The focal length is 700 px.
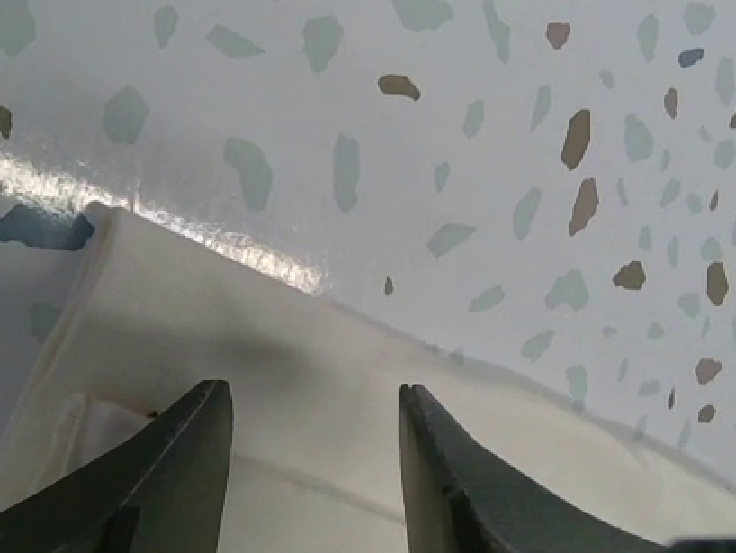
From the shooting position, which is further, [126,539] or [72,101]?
[72,101]

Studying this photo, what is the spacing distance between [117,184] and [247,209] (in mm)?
31

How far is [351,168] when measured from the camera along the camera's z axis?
0.596 feet

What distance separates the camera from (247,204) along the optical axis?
0.166 metres

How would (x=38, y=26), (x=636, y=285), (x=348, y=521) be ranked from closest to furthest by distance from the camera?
(x=38, y=26), (x=348, y=521), (x=636, y=285)

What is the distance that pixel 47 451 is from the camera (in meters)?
0.145

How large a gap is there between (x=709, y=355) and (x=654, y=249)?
0.223ft

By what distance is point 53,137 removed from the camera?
0.140 metres

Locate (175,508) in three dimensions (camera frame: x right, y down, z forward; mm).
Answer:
(-26, 32, 95)

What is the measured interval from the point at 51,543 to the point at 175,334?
91mm

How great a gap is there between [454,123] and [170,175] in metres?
0.085

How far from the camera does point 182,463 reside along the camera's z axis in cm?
10.1

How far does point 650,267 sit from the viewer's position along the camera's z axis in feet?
0.874

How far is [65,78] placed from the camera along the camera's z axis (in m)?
0.139

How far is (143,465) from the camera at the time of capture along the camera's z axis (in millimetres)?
95

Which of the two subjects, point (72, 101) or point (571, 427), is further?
point (571, 427)

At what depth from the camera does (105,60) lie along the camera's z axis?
0.143 m

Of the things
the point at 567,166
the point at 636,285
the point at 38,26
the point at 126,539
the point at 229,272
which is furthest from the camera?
the point at 636,285

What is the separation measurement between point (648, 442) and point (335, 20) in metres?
0.209

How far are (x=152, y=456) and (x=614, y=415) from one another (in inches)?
8.29

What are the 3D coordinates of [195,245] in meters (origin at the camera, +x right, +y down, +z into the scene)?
(-0.040, -0.007, 0.160)

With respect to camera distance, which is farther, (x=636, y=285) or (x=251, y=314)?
(x=636, y=285)

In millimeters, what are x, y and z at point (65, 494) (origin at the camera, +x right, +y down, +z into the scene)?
(-38, 27, 86)
